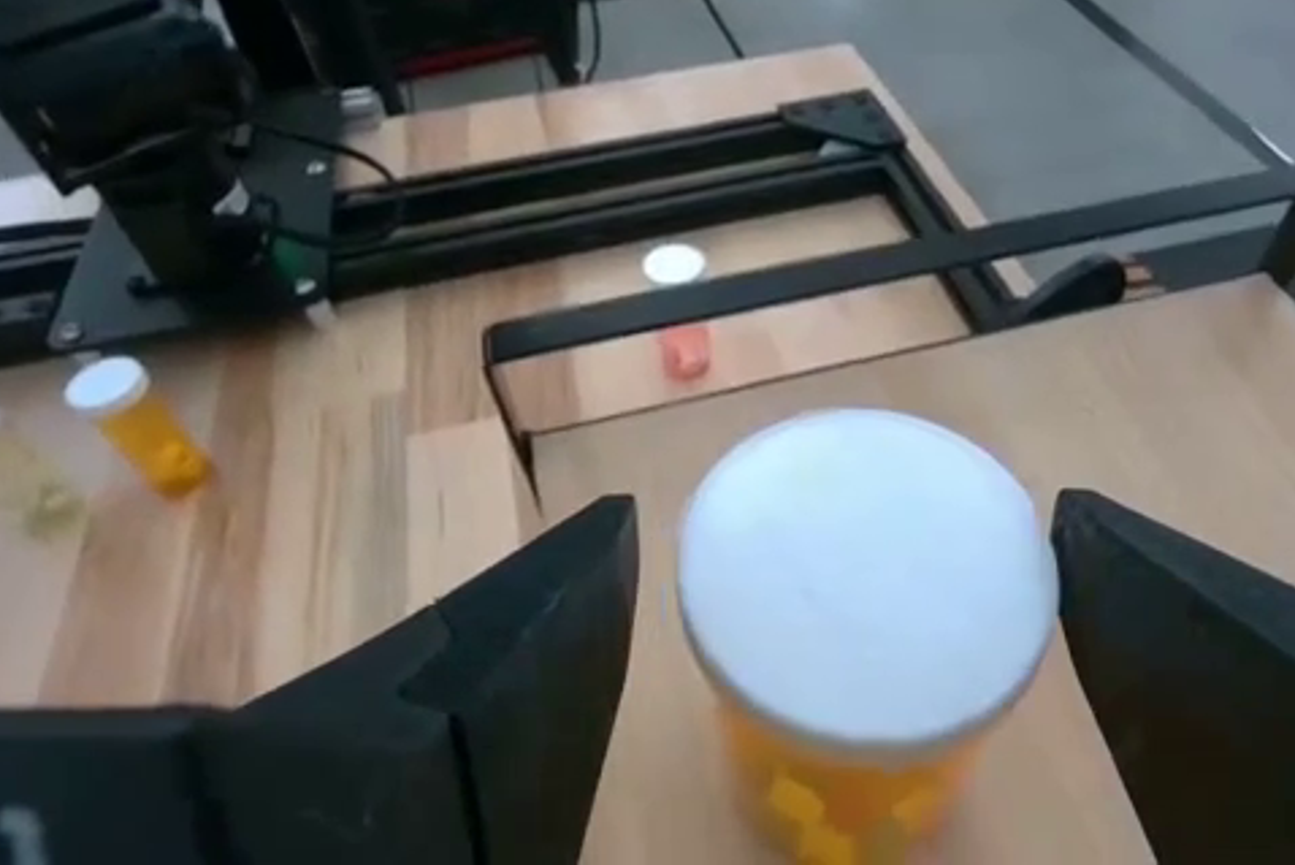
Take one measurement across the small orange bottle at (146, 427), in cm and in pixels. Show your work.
Physical size ≈ 6.5 cm
Opposite edges: (86, 366), (200, 481)
Size in the image = √((200 - 86)² + (481 - 366)²) = 162 px
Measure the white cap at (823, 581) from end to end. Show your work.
Physical size ≈ 4.3 cm
Opposite edges: (681, 581), (1057, 581)
Size in the image = 1057 - 681 = 376 px
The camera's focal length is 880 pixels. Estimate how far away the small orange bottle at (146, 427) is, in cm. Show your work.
Distance = focal length × physical size / size in the image = 880 × 6.5 / 162 = 35.3 cm
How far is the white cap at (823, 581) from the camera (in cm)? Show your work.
Distance = focal length × physical size / size in the image = 880 × 4.3 / 376 = 10.1 cm
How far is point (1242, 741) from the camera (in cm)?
7.0
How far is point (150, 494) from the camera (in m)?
0.38
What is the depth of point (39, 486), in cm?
36.3
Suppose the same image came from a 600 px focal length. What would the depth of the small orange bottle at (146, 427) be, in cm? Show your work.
Distance = focal length × physical size / size in the image = 600 × 6.5 / 162 = 24.1 cm
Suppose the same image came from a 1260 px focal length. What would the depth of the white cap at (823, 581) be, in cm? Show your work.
Distance = focal length × physical size / size in the image = 1260 × 4.3 / 376 = 14.4 cm
